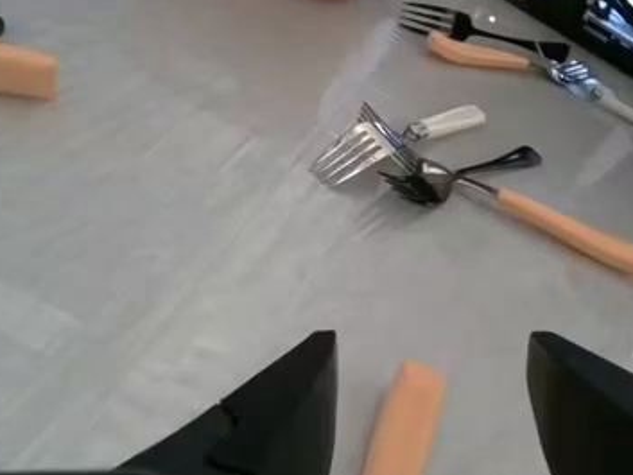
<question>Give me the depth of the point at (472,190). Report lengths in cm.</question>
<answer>In camera coordinates, the point at (472,190) has a depth of 35.0 centimeters.</answer>
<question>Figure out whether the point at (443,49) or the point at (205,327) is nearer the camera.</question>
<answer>Comparing how far the point at (205,327) and the point at (443,49) are from the camera, the nearer is the point at (205,327).</answer>
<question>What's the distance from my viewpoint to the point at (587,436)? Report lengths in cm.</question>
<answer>The distance between the lens and the point at (587,436) is 7.8 centimeters.</answer>
